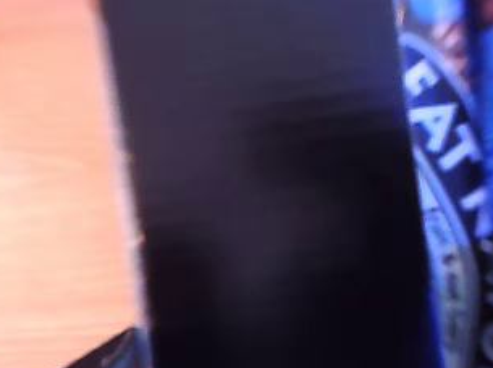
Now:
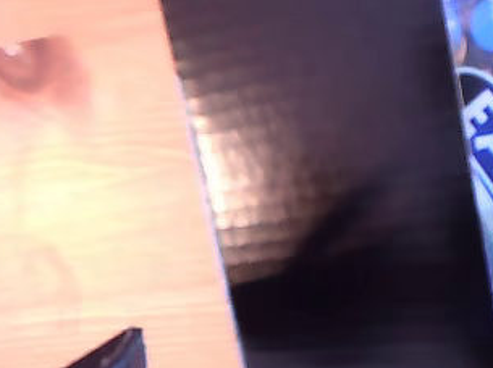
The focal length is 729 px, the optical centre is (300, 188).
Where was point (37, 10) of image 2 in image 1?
out of view
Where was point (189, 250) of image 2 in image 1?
[69, 268]
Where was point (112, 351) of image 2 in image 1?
on the gripper
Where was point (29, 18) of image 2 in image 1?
out of view
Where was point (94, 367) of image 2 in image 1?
on the gripper
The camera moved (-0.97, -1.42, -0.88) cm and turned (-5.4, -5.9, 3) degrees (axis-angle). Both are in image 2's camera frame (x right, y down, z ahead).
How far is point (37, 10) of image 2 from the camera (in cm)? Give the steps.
Match in image 1: out of view, so can't triangulate
Estimated depth ≈ 23.7 cm
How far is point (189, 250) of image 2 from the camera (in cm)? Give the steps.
Match in image 1: (69, 268)
Lens distortion: small
Corrected for the turn = (69, 268) rotated by (5.4, 5.9, -3) degrees = (153, 207)
Shift in y = 207 − 250 = -43 px
Pixels from centre = 207 − 188 = 19 px
Depth = (focal length × move down − pixels from centre × move ahead) ÷ shift = (729 × (-1.42) − 19 × (-0.88)) ÷ (-43) = (-1035.18 − (-16.72)) ÷ (-43) = -1018.46 ÷ (-43) = 23.7 cm
